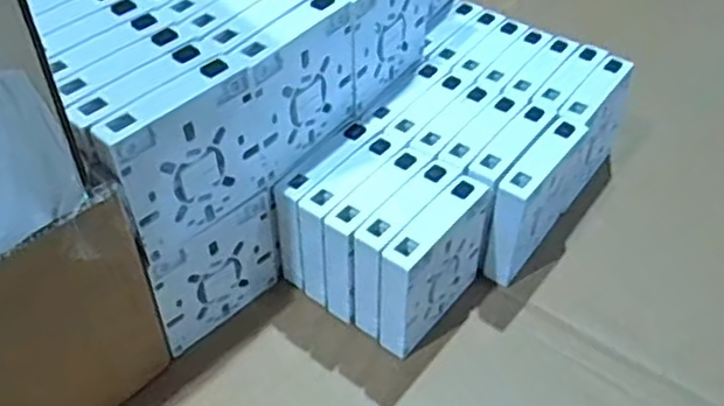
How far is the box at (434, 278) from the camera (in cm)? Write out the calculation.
Opposite edges: (492, 192), (379, 322)
Actual span ≈ 10.6 cm
Span in pixels = √((492 − 379)² + (322 − 192)²) = 172 px
Focal length ≈ 750 px
Distance = focal length × actual span ÷ span in pixels = 750 × 10.6 ÷ 172 = 46.2 cm
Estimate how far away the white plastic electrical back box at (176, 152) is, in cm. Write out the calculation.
Opposite edges: (102, 155), (252, 81)
Actual span ≈ 9.1 cm
Span in pixels = √((252 − 102)² + (155 − 81)²) = 167 px
Distance = focal length × actual span ÷ span in pixels = 750 × 9.1 ÷ 167 = 40.9 cm
